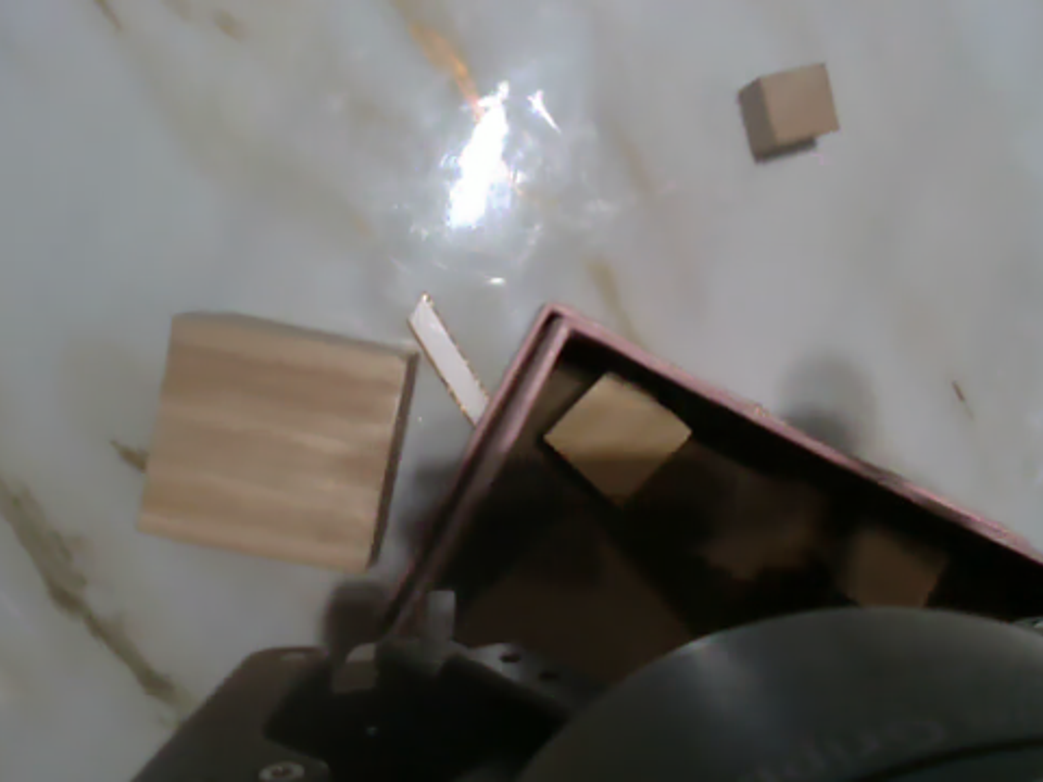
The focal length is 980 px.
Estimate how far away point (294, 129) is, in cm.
29.9
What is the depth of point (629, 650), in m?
0.30
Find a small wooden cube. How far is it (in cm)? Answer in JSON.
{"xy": [785, 98], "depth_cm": 27.8}
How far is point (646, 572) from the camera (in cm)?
30.4
